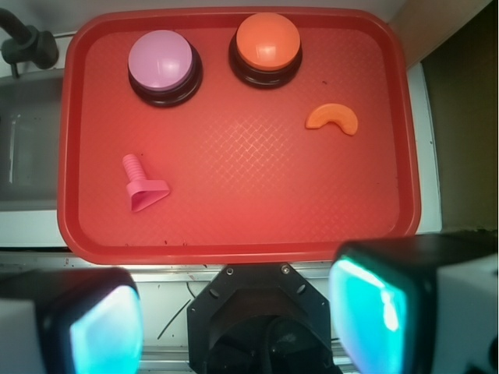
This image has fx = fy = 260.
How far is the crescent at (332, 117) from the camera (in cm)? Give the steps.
Physical span ≈ 5.9 cm
Opposite edges: (309, 114), (358, 121)
Span in the image = √((358 - 309)² + (121 - 114)²) = 49 px
Distance from the camera = focal length × physical span / span in the image = 260 × 5.9 / 49 = 31.3 cm
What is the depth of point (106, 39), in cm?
30.8
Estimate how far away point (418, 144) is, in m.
0.307
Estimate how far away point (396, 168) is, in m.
0.299
